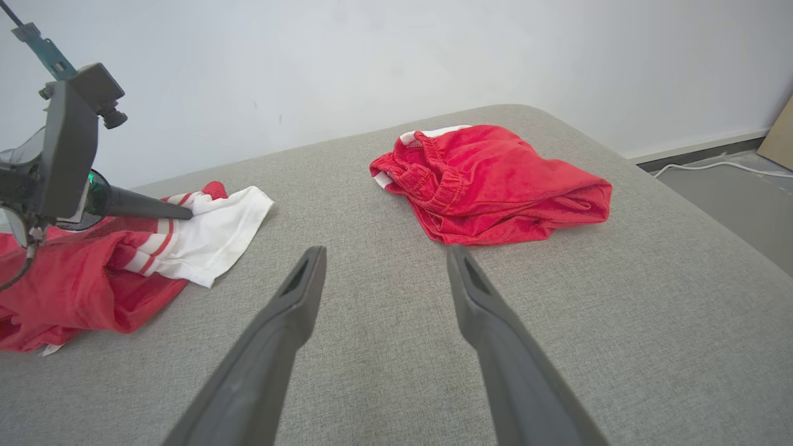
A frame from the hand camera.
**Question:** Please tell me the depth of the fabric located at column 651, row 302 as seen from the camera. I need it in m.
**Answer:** That's 0.206 metres.

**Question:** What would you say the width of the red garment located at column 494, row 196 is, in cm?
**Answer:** It's about 17.0 centimetres across.

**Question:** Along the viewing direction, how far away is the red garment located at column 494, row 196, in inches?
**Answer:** 9.3 inches.

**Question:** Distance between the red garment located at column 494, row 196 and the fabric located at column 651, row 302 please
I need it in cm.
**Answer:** I get 13.2 centimetres.

